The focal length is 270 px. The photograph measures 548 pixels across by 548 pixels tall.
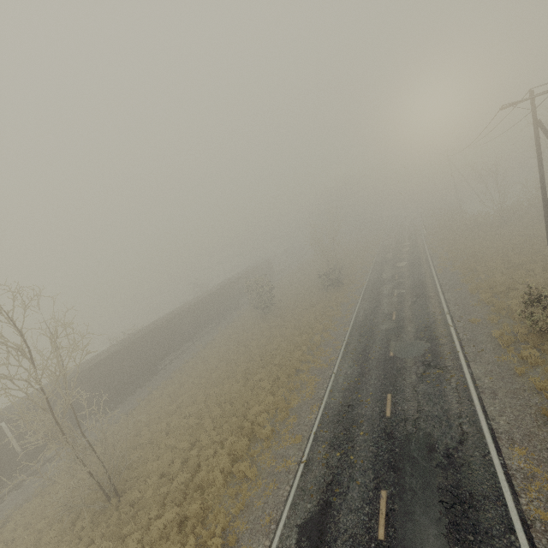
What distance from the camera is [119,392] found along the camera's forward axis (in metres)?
25.1

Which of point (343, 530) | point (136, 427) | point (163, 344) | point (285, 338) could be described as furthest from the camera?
point (163, 344)

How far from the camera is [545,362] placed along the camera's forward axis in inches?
503

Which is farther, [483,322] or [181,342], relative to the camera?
[181,342]

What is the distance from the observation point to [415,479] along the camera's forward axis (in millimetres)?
9781

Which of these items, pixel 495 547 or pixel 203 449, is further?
pixel 203 449

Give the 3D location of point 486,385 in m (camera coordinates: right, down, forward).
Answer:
(9.89, 5.19, 12.73)

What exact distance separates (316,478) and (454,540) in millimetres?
4949

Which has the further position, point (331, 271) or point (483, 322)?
point (331, 271)

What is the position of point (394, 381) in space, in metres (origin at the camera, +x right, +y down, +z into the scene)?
(6.57, 5.86, 14.95)

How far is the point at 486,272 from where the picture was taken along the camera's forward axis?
2341 cm

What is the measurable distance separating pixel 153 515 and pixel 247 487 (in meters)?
4.81

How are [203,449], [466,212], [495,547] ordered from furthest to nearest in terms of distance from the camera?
1. [466,212]
2. [203,449]
3. [495,547]

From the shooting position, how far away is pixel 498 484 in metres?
8.79

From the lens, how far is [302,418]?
15.4 meters

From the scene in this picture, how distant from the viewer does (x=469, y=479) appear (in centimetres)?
920

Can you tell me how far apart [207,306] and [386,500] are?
31.3 metres

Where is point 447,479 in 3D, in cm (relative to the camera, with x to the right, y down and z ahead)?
(596, 705, 942)
